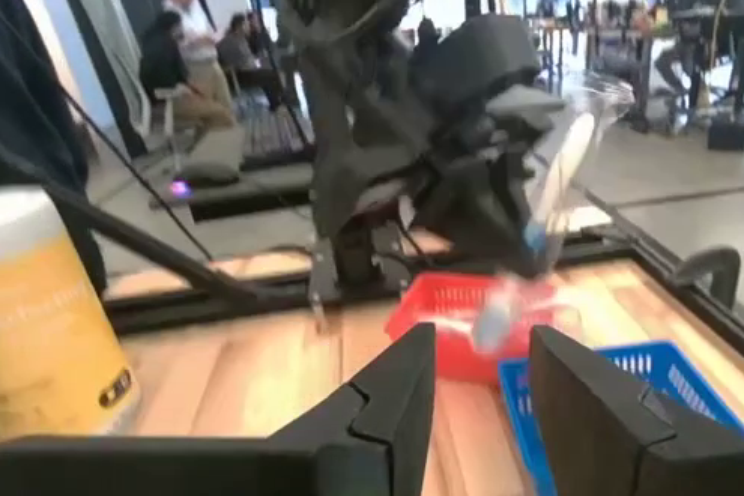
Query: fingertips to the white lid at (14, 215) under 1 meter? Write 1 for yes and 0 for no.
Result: 1
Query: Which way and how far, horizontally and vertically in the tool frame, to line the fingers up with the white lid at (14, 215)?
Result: left: 330 mm, then down: 40 mm
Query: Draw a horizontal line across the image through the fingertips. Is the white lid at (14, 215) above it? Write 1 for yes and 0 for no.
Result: 1
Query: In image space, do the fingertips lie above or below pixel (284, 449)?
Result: above
